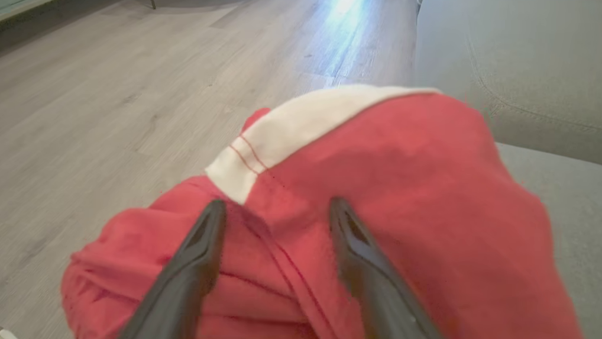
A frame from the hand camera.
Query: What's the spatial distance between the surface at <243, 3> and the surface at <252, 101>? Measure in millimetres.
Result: 1086 mm
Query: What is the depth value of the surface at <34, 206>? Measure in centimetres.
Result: Maybe 64.8 cm.
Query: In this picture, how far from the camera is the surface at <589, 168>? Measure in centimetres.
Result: The depth is 27.1 cm.
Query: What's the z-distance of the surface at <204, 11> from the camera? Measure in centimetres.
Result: Maybe 164.5 cm.
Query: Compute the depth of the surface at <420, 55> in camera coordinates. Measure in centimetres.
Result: It's about 83.9 cm away.
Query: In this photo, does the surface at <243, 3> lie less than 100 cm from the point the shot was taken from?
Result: no
